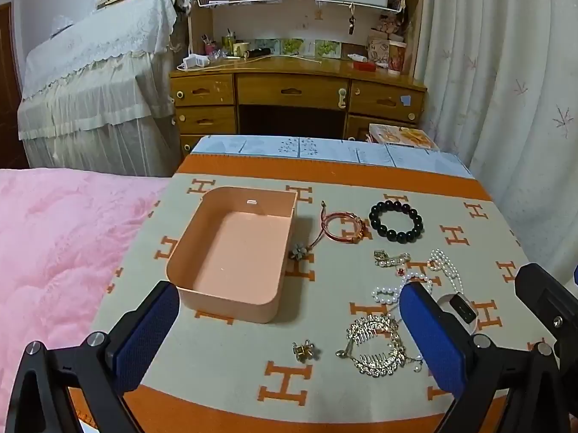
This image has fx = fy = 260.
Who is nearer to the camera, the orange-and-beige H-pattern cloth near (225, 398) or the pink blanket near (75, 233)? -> That would be the orange-and-beige H-pattern cloth.
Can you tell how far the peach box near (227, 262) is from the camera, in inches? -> 12.9 inches or so.
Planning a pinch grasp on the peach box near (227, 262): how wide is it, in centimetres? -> Close to 13.7 centimetres.
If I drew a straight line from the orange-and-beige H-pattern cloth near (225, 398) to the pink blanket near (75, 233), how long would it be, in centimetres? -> I get 60.1 centimetres.
